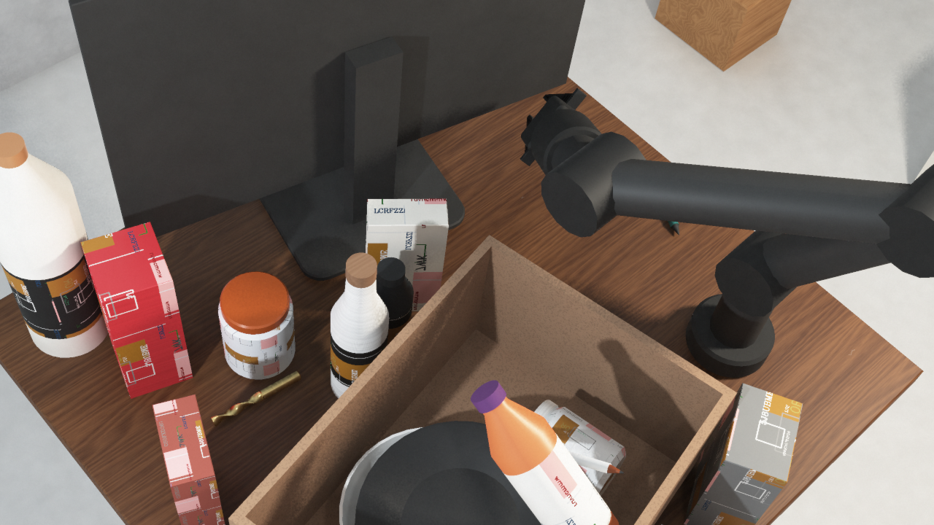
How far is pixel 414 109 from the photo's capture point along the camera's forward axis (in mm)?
1349

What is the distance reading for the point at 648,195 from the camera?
44.03 inches

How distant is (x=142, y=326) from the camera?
46.05 inches

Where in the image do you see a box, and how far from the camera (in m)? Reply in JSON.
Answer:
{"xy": [410, 240], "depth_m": 1.247}

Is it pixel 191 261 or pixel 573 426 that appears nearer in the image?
pixel 573 426

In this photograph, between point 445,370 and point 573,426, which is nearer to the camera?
point 573,426

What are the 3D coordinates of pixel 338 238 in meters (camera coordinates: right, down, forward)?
(-0.154, -0.029, 1.403)

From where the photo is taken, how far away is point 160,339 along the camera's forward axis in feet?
3.943

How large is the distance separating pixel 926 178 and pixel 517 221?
1.781ft

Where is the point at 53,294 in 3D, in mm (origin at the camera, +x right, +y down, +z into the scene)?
(-421, 32, 1189)

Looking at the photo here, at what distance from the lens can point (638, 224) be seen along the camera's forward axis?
147.1 centimetres

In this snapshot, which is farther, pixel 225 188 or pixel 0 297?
pixel 0 297

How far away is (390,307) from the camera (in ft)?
4.075

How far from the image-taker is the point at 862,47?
2987 mm

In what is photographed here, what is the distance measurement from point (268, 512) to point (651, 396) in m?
0.414

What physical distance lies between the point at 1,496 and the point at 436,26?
1.353 m

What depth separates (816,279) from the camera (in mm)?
1174

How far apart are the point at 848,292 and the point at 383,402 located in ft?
5.330
